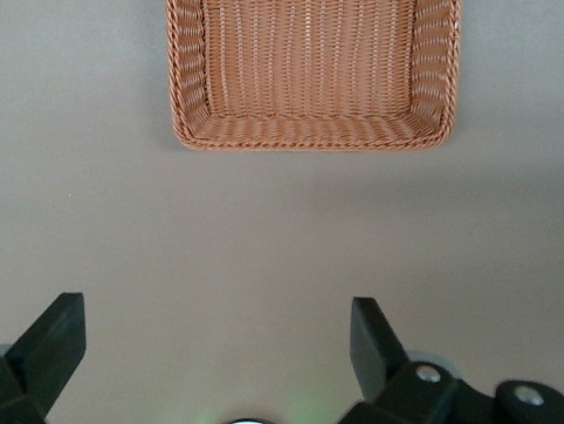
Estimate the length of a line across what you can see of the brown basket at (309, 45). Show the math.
True size ≈ 34.2 cm
Opposite edges: (169, 44), (459, 44)
Size in pixels = 459 - 169 = 290 px
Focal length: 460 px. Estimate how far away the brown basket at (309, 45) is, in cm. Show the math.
Distance = focal length · true size / size in pixels = 460 · 34.2 / 290 = 54.2 cm
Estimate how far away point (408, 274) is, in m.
0.647
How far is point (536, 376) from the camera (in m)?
0.667
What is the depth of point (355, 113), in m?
0.606
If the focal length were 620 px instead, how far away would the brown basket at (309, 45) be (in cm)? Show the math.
Distance = focal length · true size / size in pixels = 620 · 34.2 / 290 = 73.1 cm
